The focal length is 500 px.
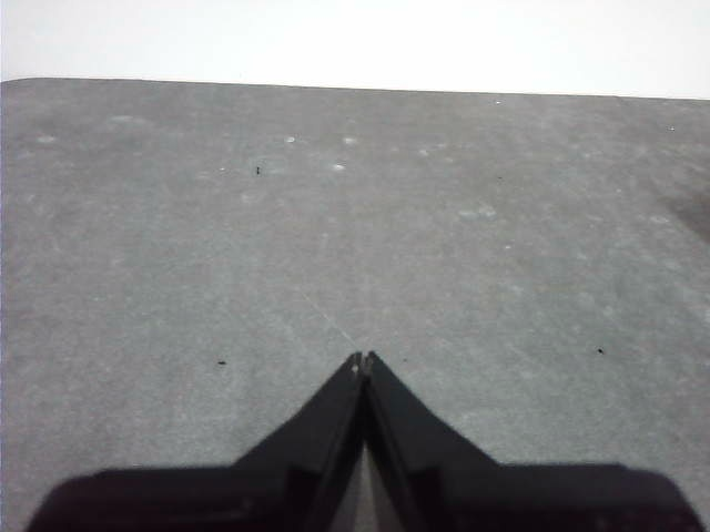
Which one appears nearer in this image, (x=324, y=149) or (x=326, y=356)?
(x=326, y=356)

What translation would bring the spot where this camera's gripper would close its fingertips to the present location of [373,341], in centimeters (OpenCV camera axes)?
(0.6, 1.7, 16.2)

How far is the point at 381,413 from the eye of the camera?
9.7cm

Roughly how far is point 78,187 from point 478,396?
0.36 metres

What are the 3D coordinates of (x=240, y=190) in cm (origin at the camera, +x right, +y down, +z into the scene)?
(-10.7, -6.7, 43.8)

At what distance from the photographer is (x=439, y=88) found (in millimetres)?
732

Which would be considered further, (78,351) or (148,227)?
(148,227)

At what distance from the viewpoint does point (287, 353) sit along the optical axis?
28.3cm

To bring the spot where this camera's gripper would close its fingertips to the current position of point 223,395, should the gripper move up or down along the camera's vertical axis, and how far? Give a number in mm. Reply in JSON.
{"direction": "down", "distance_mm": 38}

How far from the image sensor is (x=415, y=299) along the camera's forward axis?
0.33 m

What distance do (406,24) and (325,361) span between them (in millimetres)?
554

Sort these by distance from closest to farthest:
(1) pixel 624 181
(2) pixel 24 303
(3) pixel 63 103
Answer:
(2) pixel 24 303 < (1) pixel 624 181 < (3) pixel 63 103

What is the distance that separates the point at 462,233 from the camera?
405 mm

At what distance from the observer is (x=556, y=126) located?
0.63m

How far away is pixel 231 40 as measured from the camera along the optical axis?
2.190 feet

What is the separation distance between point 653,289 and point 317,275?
0.24 meters

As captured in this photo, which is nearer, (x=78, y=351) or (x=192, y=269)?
(x=78, y=351)

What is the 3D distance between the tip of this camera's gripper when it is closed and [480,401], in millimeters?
151

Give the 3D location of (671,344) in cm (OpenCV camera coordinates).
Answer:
(19.0, 4.8, 31.2)

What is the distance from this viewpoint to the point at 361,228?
15.69 inches

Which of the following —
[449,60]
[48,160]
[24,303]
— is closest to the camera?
[24,303]

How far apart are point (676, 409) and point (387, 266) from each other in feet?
0.62

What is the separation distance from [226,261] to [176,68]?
0.45m

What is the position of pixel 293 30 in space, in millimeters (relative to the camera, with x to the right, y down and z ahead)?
(-92, -313, 668)

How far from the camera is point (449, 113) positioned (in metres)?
0.65

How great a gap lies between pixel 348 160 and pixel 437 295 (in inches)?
8.85

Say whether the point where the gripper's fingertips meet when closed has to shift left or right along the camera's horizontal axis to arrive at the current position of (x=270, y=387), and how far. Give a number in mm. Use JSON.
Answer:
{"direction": "left", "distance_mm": 48}
